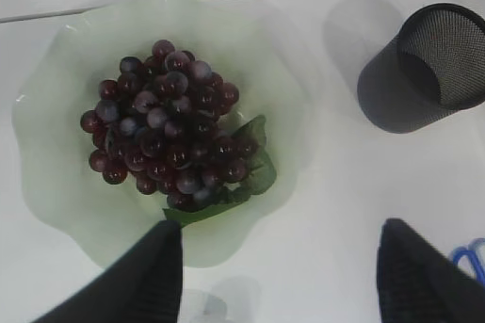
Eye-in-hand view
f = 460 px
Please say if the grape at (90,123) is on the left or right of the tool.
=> Left
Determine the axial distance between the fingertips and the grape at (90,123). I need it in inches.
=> ~9.5 in
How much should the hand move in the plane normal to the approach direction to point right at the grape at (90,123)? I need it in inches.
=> Left: 5.8 in, down: 2.1 in
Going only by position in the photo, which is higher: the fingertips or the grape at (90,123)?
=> The grape at (90,123)
